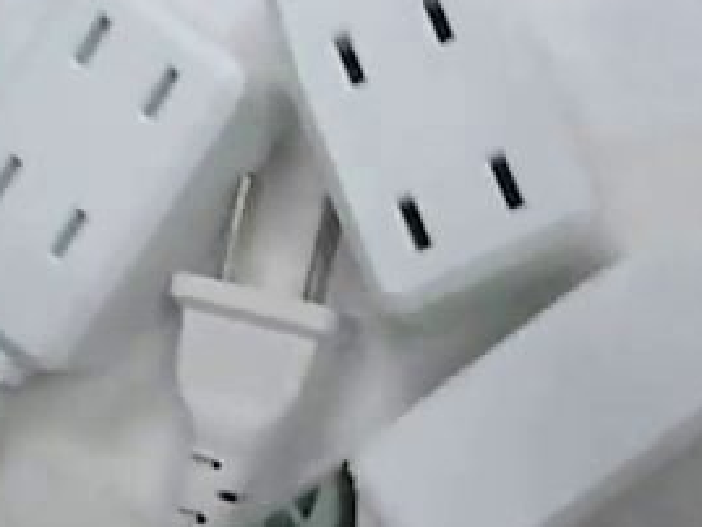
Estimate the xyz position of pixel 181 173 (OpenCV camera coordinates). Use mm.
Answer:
(-20, -11, 140)

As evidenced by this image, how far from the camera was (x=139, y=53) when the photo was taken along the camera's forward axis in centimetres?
14.0

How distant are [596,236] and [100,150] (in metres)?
0.060

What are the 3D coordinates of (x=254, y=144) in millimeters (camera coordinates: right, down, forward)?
(-12, -15, 148)

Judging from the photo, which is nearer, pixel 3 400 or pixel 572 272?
pixel 572 272

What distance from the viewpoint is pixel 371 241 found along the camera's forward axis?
0.132 meters

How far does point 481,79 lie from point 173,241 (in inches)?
1.71

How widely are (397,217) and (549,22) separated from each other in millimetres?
32

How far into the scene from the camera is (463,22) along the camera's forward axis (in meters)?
0.129

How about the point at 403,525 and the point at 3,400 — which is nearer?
the point at 403,525

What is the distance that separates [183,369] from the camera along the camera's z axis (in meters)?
0.148

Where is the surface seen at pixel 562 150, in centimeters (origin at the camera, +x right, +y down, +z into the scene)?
(2.3, -1.2, 12.8)

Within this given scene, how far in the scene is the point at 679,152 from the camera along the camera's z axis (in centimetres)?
14.0

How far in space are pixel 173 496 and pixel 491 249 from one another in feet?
0.193

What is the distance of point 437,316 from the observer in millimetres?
142

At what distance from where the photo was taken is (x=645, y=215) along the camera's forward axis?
0.463 ft

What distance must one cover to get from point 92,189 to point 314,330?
31 millimetres

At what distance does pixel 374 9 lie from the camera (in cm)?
13.1

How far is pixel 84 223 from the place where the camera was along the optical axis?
14.4 cm

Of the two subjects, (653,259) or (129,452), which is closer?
(653,259)

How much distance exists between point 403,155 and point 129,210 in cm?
3.4
